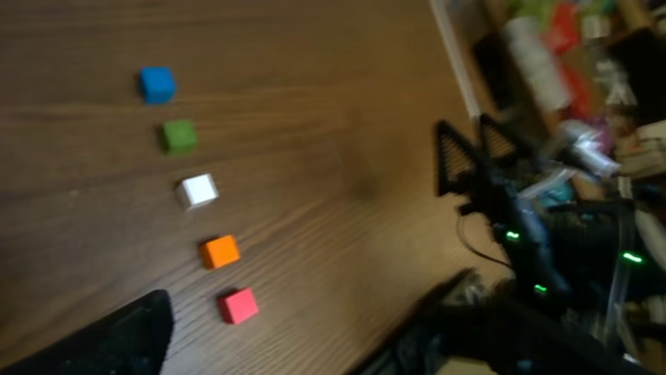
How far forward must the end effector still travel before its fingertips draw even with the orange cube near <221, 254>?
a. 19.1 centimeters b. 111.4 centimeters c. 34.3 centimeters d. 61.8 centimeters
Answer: a.
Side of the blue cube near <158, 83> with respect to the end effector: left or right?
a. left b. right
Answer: a.
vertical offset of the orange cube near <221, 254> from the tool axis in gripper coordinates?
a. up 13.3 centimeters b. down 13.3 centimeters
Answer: b.
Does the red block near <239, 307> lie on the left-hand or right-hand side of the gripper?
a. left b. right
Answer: a.
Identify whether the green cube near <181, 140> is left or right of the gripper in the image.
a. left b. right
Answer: a.
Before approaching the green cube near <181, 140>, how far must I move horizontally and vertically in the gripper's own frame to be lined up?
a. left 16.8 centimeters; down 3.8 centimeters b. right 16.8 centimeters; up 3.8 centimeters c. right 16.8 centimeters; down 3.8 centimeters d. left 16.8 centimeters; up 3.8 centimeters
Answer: a.
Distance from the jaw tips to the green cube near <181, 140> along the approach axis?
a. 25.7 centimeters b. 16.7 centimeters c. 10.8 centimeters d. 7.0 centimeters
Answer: a.
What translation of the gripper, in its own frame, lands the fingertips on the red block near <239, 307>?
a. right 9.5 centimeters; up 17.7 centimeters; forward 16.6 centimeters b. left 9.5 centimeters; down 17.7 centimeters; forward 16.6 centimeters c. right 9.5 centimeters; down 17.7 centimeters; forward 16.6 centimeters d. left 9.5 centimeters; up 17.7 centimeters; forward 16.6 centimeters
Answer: b.
